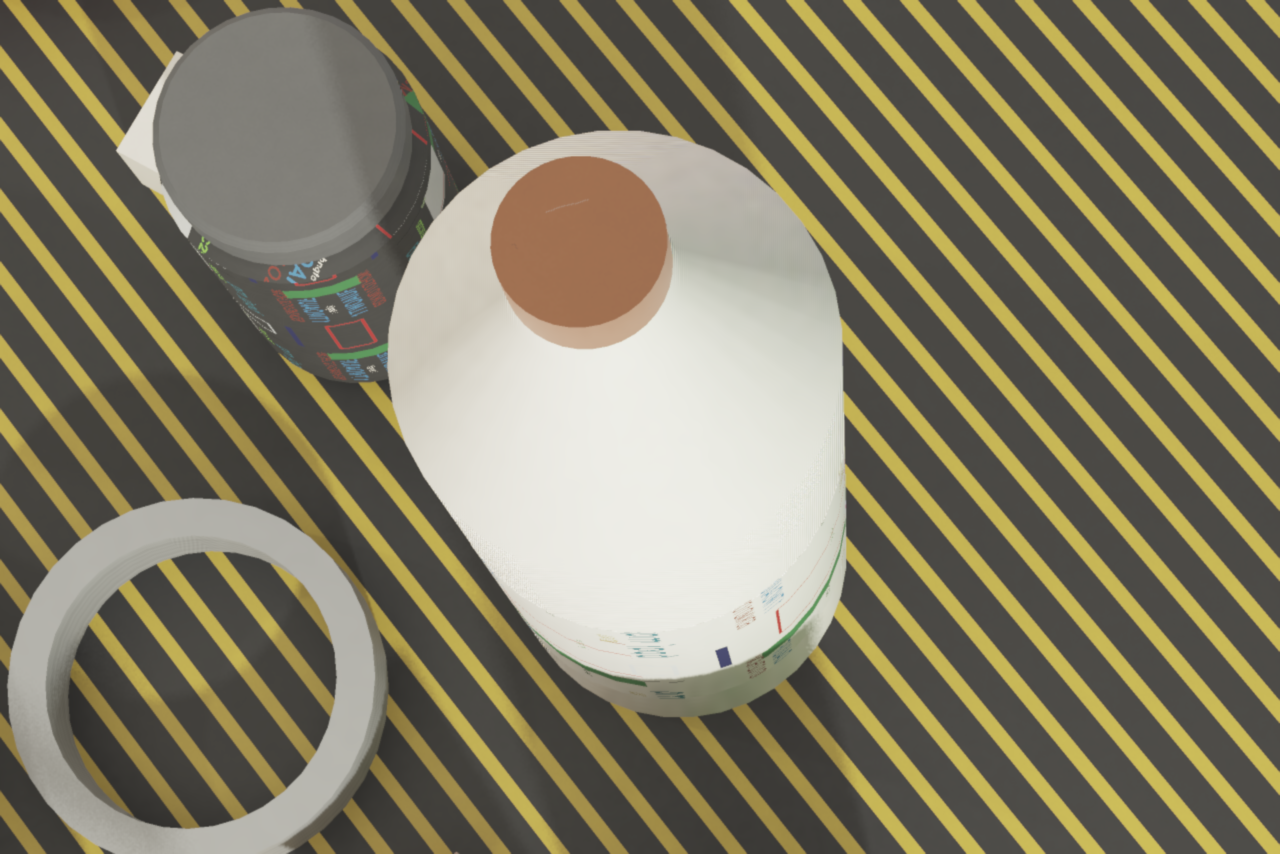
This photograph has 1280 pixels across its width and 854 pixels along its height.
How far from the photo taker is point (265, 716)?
0.83 meters

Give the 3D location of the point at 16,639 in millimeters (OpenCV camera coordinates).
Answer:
(-162, 55, 814)

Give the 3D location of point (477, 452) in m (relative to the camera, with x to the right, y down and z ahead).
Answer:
(-0.030, 0.005, 0.582)

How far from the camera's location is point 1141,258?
84.0 centimetres

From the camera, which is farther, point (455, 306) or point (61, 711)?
point (61, 711)

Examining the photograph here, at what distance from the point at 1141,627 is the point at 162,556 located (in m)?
0.26

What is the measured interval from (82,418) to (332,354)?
0.278 feet

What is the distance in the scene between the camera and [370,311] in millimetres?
776

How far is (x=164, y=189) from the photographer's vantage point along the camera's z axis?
2.440ft

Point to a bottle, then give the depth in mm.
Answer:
[634,413], 560 mm

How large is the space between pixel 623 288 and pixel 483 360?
4.9 cm

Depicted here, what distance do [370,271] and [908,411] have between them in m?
0.17

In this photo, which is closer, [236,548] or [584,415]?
[584,415]

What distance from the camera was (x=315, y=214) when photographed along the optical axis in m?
0.72

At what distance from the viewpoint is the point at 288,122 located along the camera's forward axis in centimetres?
72.5

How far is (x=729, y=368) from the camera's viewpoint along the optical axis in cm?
56.8

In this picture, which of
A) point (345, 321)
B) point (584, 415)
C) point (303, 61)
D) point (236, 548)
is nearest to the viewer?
point (584, 415)

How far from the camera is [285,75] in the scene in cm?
72.7
